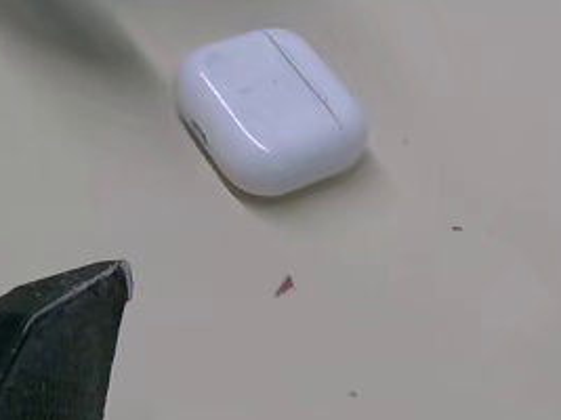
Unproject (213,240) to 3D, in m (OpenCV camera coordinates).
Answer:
(-0.017, 0.008, 0.213)

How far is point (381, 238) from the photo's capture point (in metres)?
0.220

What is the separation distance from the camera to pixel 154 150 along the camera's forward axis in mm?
228

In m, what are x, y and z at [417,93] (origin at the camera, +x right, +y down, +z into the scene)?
(0.043, -0.037, 0.256)

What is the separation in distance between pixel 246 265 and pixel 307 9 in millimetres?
105

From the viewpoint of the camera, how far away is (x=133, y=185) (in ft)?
0.720

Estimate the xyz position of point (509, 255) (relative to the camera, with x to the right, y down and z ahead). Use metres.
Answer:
(0.063, 0.012, 0.221)

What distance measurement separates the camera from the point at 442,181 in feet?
0.773

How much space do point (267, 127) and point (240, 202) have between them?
0.071 feet

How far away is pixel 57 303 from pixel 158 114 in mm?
158

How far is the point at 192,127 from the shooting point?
9.08 inches

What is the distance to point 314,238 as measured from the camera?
0.713 feet

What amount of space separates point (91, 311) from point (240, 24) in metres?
0.187

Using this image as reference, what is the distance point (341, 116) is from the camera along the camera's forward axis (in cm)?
22.2

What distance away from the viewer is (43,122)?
227mm

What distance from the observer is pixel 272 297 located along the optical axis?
8.05 inches

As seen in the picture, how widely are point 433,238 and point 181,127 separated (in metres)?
0.077
